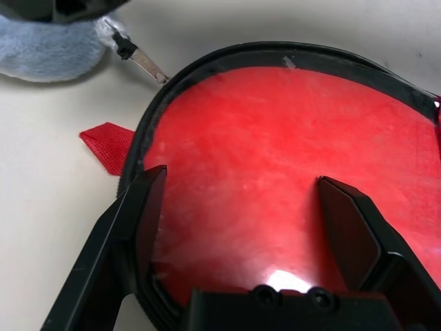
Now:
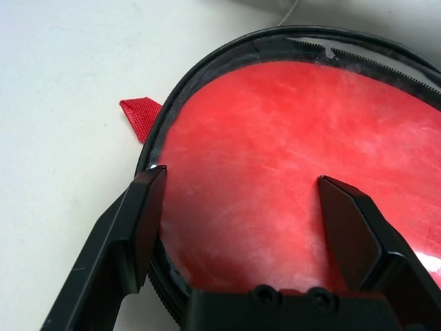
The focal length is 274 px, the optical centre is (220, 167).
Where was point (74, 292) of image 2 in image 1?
on the gripper
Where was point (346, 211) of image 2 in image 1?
on the gripper
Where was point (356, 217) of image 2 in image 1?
on the gripper
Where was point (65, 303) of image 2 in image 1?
on the gripper
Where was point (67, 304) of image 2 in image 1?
on the gripper
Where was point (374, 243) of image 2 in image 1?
on the gripper
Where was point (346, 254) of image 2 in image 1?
on the gripper
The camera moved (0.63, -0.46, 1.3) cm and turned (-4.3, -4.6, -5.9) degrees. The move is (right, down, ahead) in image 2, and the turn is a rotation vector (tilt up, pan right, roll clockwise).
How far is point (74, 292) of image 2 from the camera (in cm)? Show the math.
In image 1: it moves with the camera, so can't triangulate
Depth by eye ≈ 6.2 cm
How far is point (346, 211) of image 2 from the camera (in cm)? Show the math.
In image 1: it moves with the camera, so can't triangulate
Depth by eye ≈ 10.0 cm
